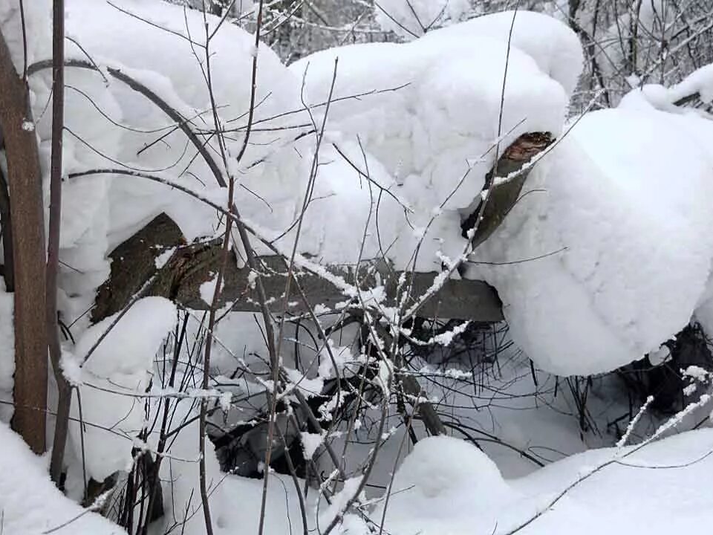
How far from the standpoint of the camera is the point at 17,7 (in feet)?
4.69

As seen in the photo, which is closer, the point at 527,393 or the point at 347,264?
the point at 347,264

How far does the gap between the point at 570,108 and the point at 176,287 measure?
5032mm

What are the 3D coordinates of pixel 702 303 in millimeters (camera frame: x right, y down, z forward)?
(1729, 180, 3399)

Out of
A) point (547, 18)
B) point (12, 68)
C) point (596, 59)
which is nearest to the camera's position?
point (12, 68)

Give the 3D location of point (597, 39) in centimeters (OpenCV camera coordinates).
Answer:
(229, -217, 651)

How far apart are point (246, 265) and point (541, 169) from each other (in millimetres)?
1246

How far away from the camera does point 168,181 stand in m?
1.58

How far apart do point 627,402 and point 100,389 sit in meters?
3.56

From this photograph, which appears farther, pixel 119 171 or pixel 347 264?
pixel 347 264

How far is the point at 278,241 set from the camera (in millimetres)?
1926

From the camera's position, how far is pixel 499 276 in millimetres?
2952

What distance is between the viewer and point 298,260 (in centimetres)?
168

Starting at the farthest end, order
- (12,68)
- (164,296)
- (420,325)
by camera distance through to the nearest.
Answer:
(420,325) → (164,296) → (12,68)

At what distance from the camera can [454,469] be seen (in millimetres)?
2472

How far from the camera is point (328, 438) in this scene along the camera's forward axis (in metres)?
1.76

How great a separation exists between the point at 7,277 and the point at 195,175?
507mm

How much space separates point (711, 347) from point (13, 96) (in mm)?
3487

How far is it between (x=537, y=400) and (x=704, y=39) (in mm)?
3995

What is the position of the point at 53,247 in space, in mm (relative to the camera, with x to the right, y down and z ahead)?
(-620, -40, 1443)

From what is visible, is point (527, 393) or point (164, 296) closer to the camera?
point (164, 296)

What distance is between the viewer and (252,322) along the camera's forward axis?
3.39 m

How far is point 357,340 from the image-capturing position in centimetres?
342
